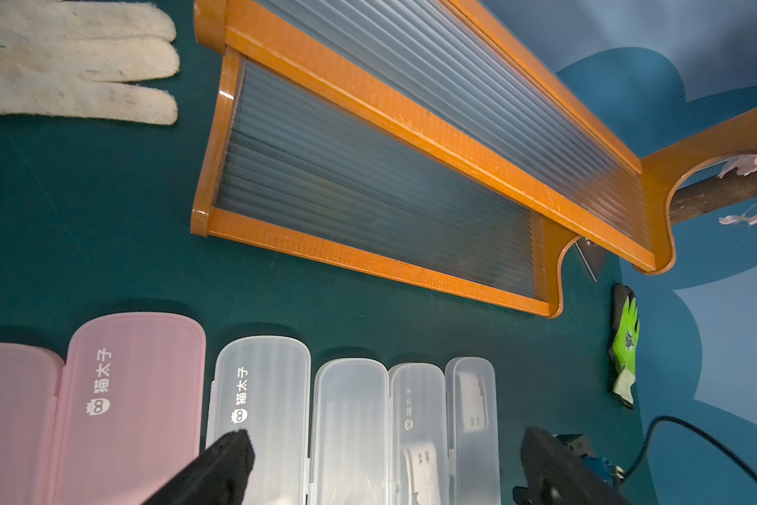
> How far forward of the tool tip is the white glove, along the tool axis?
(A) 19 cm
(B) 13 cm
A
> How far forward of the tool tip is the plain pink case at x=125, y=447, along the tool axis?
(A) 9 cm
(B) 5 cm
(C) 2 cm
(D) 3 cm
B
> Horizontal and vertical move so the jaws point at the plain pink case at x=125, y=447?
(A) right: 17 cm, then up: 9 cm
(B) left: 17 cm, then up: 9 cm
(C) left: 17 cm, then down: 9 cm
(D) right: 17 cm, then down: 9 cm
C
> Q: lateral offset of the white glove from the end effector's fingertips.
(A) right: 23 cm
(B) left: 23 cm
B
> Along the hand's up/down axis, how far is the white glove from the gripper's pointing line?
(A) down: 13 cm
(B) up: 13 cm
B
